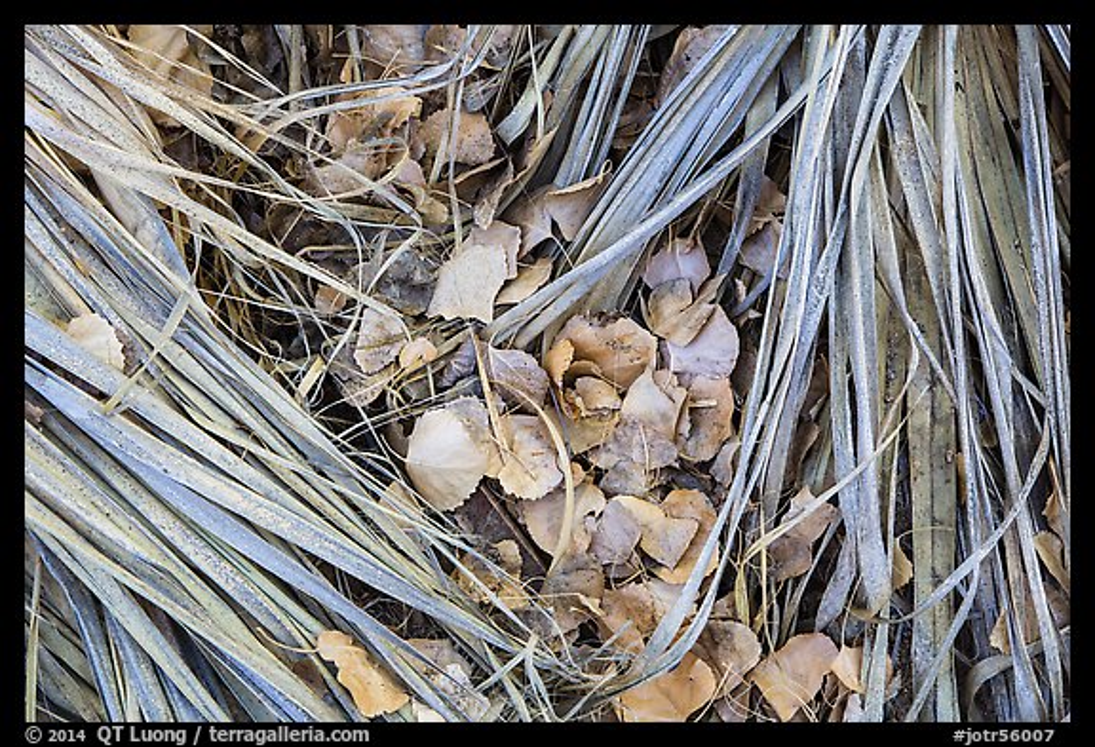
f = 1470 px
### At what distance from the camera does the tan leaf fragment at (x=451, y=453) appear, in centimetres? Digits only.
71.0

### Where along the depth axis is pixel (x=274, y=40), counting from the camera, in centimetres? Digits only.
75.7

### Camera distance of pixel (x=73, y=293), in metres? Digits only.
0.704

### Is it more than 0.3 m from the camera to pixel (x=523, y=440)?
yes

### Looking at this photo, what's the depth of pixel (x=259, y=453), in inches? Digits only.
27.4

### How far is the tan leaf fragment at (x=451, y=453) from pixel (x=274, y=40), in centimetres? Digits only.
23.4

